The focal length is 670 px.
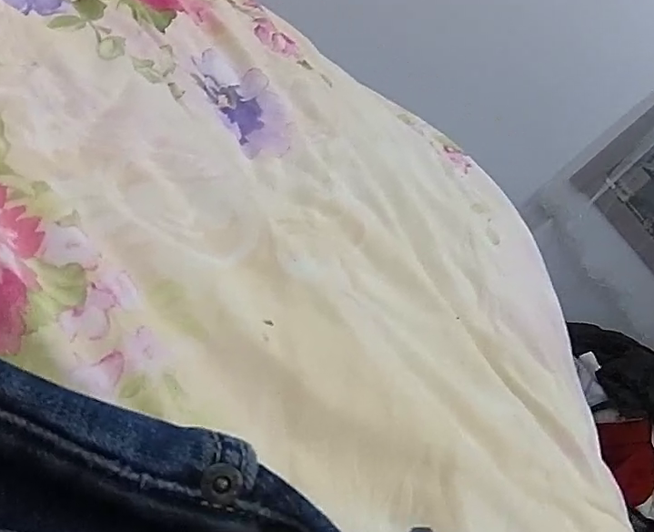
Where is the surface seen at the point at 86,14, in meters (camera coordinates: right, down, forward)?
(-0.148, -0.162, 0.388)

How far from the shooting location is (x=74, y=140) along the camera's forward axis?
0.280m

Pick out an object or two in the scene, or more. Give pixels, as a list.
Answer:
- quilt (304, 228)
- rivet (222, 480)

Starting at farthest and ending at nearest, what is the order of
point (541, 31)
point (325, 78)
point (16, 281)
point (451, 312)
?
1. point (541, 31)
2. point (325, 78)
3. point (451, 312)
4. point (16, 281)

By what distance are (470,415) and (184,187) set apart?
0.191m

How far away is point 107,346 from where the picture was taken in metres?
0.218

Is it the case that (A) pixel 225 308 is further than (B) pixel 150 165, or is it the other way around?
(B) pixel 150 165

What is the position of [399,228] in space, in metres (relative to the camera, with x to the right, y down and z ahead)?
(0.050, -0.027, 0.474)

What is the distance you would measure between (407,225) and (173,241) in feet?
0.793

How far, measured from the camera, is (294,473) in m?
0.238

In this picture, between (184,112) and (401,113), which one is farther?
(401,113)

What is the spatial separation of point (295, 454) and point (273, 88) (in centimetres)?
32.9

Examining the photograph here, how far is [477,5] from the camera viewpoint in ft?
5.483

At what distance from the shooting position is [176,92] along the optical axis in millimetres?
398

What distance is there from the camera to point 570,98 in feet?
5.971

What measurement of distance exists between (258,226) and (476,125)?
1.637 metres

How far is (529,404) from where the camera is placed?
0.426 m

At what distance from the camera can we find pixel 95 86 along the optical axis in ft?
1.067
